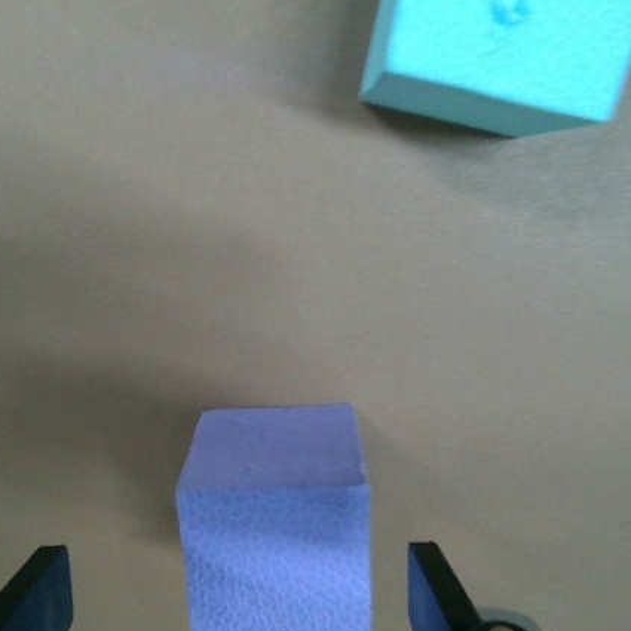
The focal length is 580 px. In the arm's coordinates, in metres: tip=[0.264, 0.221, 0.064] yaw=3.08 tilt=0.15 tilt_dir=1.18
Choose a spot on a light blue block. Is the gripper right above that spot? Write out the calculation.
Light blue block: pixel (272, 492)
Where the gripper would land: (242, 541)
Error right in the picture: about 0.010 m
Error up in the picture: about 0.017 m
Picture right, in the arm's axes = (cos(yaw), sin(yaw)) = (cos(3.08), sin(3.08)) = (-0.998, 0.062)
Picture up, in the arm's axes = (-sin(yaw), cos(yaw)) = (-0.062, -0.998)
Move = error right * picture right + error up * picture up = 0.010 * (-0.998, 0.062) + 0.017 * (-0.062, -0.998) = (-0.011, -0.016) m
Target = tip + move = (0.264, 0.221) + (-0.011, -0.016) = (0.253, 0.205) m
Distance to move = sqrt((-0.011)^2 + (-0.016)^2) = 0.019 m
Lined up (within 0.02 m)? 0.019 < 0.02, so yes
